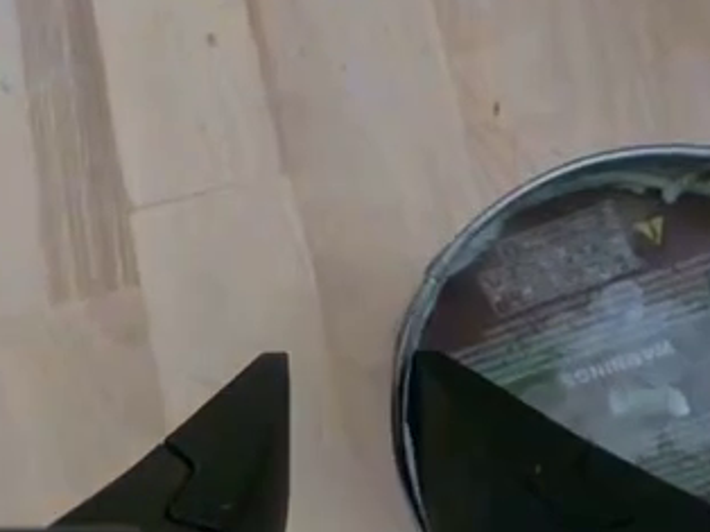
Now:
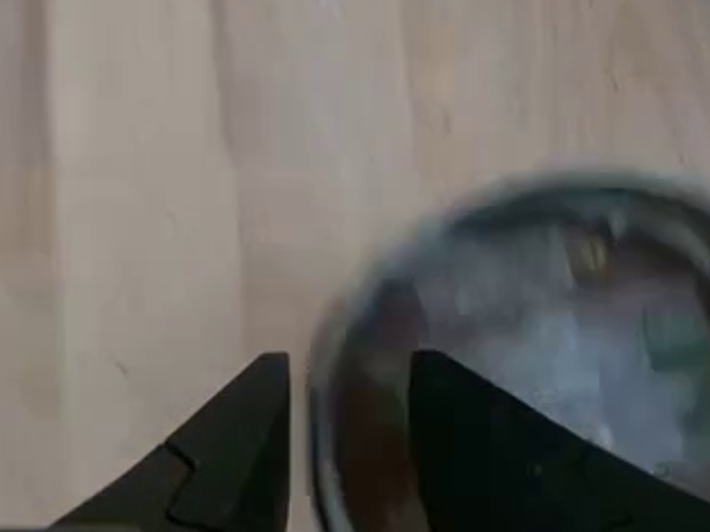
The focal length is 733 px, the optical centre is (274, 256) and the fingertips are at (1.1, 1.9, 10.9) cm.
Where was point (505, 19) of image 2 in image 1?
out of view
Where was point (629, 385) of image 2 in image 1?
[703, 350]
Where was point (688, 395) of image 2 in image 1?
out of view
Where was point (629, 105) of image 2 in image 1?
[680, 62]
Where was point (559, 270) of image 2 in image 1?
[617, 243]
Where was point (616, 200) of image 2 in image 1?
[663, 171]
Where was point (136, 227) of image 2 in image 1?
[210, 253]
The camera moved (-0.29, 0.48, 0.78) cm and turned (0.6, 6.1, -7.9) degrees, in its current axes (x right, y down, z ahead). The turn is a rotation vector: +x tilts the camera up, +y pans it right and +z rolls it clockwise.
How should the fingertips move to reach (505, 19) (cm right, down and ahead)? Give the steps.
Same point in image 1: out of view, so can't triangulate
Depth ≈ 19.3 cm
Right of the camera = (x − centre x) × depth / focal length = (505 − 274) × 19.3 / 733 = 6.1 cm
Down from the camera = (y − centre y) × depth / focal length = (19 − 256) × 19.3 / 733 = -6.2 cm
Offset = (right, down, depth) − fingertips = (6.1, -6.2, 19.3) − (1.1, 1.9, 10.9) = (5.0, -8.1, 8.4) cm
Between the fingers? no
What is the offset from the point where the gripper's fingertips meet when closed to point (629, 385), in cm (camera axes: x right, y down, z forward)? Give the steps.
Same point in image 1: (703, 350)
Lens distortion: small
Without the rotation = (703, 350) rotated by (-0.6, -6.1, 7.9) degrees = (589, 403)
Parallax in x = 589 − 629 = -40 px
Pixels from centre = 589 − 274 = 315 px
Depth = (focal length × move right − pixels from centre × move ahead) / parallax = (733 × (-0.29) − 315 × 0.78) / (-40) = (-212.57 − 245.7) / (-40) = -458.27 / (-40) = 11.5 cm
Right of the camera = (x − centre x) × depth / focal length = (629 − 274) × 11.5 / 733 = 5.6 cm
Down from the camera = (y − centre y) × depth / focal length = (385 − 256) × 11.5 / 733 = 2.0 cm
Offset = (right, down, depth) − fingertips = (5.6, 2.0, 11.5) − (1.1, 1.9, 10.9) = (4.5, 0.1, 0.6) cm
Between the fingers? maybe
